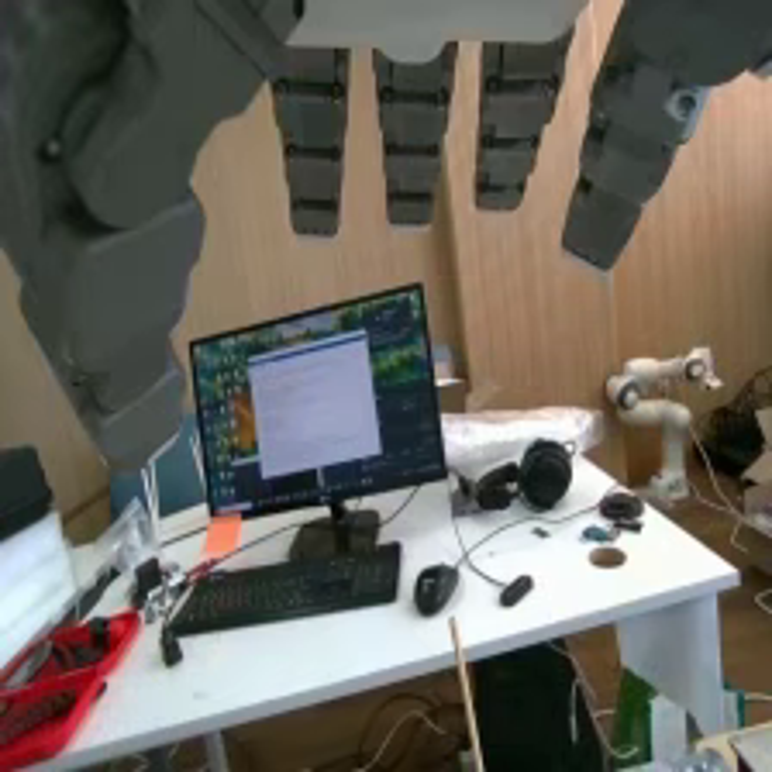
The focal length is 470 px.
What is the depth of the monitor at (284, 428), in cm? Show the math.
Physical span ≈ 54.1 cm
Edges: (200, 439), (436, 410)
Apparent span = √((436 − 200)² + (439 − 410)²) = 238 px
Depth = focal length × physical span / apparent span = 470 × 54.1 / 238 = 106.8 cm
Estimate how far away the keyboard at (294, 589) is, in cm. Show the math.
Physical span ≈ 43.0 cm
Edges: (183, 608), (398, 572)
Apparent span = √((398 − 183)² + (608 − 572)²) = 218 px
Depth = focal length × physical span / apparent span = 470 × 43.0 / 218 = 92.7 cm
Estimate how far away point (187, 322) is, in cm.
263.9
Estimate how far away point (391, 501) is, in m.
1.195
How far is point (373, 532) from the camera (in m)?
1.044
